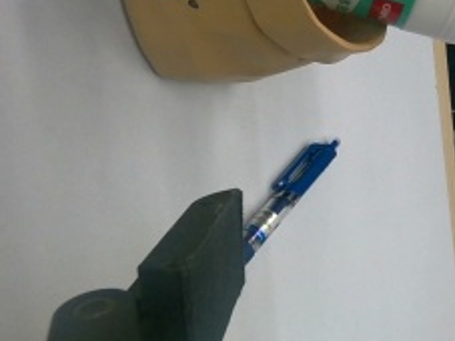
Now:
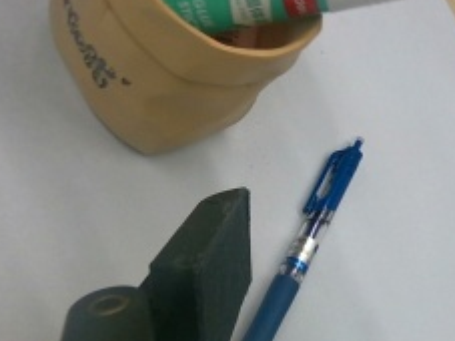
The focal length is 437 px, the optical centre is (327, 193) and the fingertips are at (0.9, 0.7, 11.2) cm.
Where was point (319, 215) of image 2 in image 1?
[287, 196]
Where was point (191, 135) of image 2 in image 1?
[215, 77]
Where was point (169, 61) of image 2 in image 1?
[256, 6]
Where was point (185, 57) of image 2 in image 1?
[274, 9]
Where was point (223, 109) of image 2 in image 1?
[265, 69]
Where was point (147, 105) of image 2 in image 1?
[200, 35]
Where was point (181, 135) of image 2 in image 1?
[208, 74]
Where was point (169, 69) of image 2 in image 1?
[252, 14]
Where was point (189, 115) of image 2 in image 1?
[233, 60]
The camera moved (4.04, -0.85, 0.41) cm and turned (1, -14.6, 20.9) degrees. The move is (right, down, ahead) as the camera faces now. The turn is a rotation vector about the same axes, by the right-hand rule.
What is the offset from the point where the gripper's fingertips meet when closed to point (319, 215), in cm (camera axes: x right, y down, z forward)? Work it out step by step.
Match in image 1: (287, 196)
Lens distortion: small
Without the rotation = (287, 196) rotated by (-1, 14.6, -20.9) degrees = (402, 197)
Disparity in x = 402 - 319 = 83 px
Pixels from centre = 402 - 327 = 75 px
Depth = (focal length * move right - pixels from centre * move ahead) / disparity = (437 * 4.04 - 75 * 0.41) / 83 = (1765.48 - 30.75) / 83 = 1734.73 / 83 = 20.9 cm
Right of the camera = (x - centre x) * depth / focal length = (319 - 327) * 20.9 / 437 = -0.4 cm
Down from the camera = (y - centre y) * depth / focal length = (215 - 193) * 20.9 / 437 = 1.1 cm
Offset = (right, down, depth) - fingertips = (-0.4, 1.1, 20.9) - (0.9, 0.7, 11.2) = (-1.3, 0.4, 9.7) cm
Between the fingers? no
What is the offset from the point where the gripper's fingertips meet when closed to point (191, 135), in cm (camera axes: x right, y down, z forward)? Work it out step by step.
Match in image 1: (215, 77)
Lens distortion: small
Without the rotation = (215, 77) rotated by (-1, 14.6, -20.9) degrees = (296, 115)
Disparity in x = 296 - 191 = 105 px
Pixels from centre = 296 - 327 = -31 px
Depth = (focal length * move right - pixels from centre * move ahead) / disparity = (437 * 4.04 - (-31) * 0.41) / 105 = (1765.48 - (-12.71)) / 105 = 1778.19 / 105 = 16.9 cm
Right of the camera = (x - centre x) * depth / focal length = (191 - 327) * 16.9 / 437 = -5.3 cm
Down from the camera = (y - centre y) * depth / focal length = (135 - 193) * 16.9 / 437 = -2.2 cm
Offset = (right, down, depth) - fingertips = (-5.3, -2.2, 16.9) - (0.9, 0.7, 11.2) = (-6.2, -2.9, 5.7) cm
Between the fingers? no
